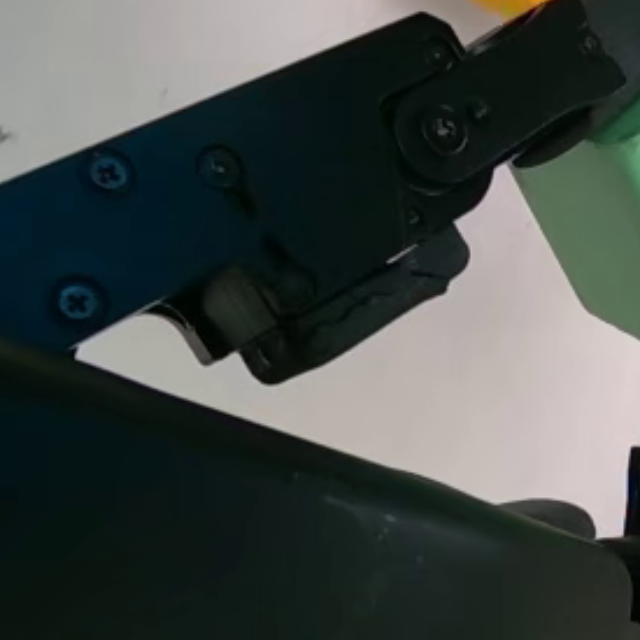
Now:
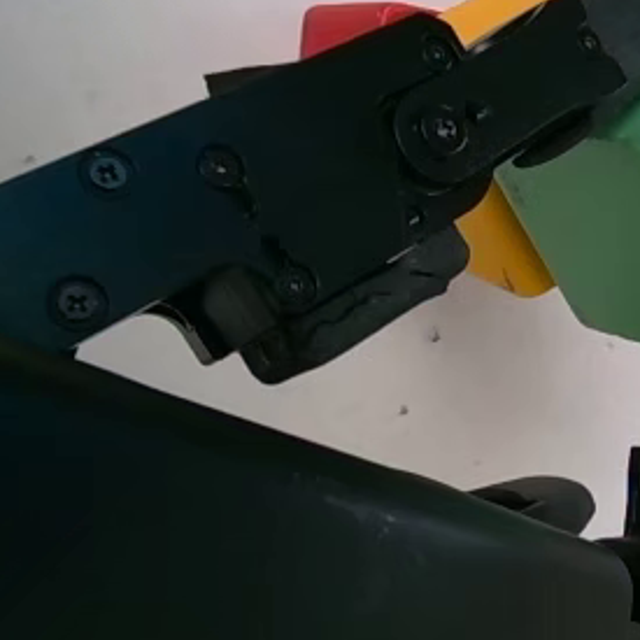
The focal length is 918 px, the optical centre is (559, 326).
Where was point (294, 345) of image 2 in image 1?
on the gripper
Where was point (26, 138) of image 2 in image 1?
out of view
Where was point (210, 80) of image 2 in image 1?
out of view
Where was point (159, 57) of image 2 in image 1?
out of view
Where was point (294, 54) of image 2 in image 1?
out of view
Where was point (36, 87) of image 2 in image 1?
out of view
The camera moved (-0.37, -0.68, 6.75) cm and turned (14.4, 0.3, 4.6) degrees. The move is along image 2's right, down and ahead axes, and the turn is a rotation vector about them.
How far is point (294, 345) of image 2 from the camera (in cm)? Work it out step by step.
Same point in image 1: it moves with the camera, so can't triangulate
Depth ≈ 8.7 cm
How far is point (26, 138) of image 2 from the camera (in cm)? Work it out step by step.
Same point in image 1: out of view, so can't triangulate
Depth ≈ 21.5 cm
